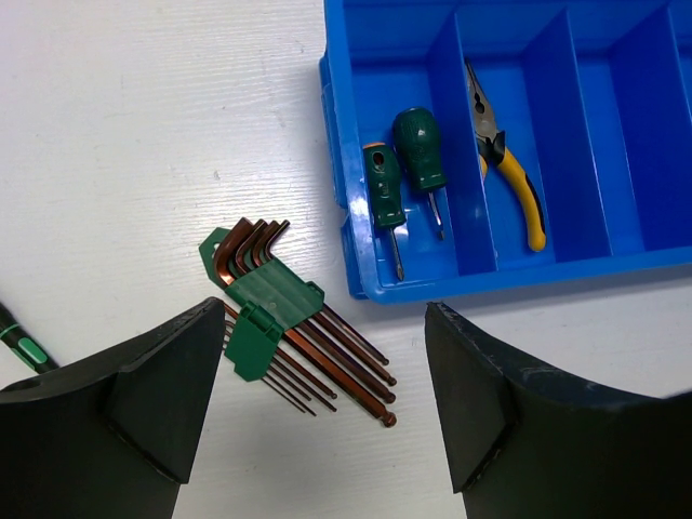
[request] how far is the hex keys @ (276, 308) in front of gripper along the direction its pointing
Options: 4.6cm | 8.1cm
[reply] 8.1cm
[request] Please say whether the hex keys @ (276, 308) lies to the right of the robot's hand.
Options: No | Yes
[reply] No
